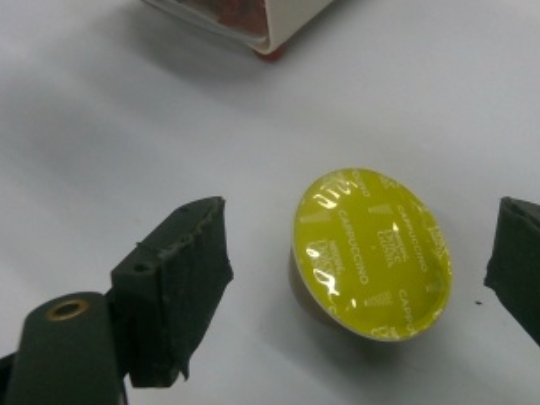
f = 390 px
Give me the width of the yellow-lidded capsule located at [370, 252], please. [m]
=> Around 0.055 m
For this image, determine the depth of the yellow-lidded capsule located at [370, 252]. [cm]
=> Around 11.5 cm
